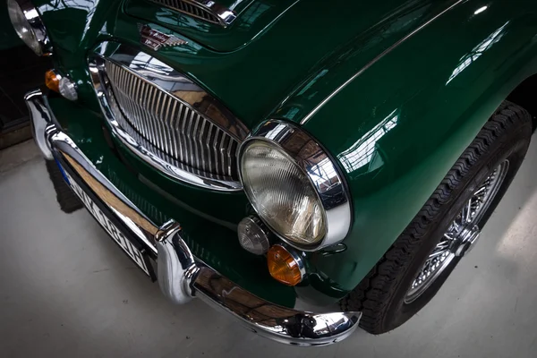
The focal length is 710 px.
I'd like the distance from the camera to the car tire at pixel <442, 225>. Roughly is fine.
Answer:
~1.4 m
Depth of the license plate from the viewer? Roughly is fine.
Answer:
~1.5 m
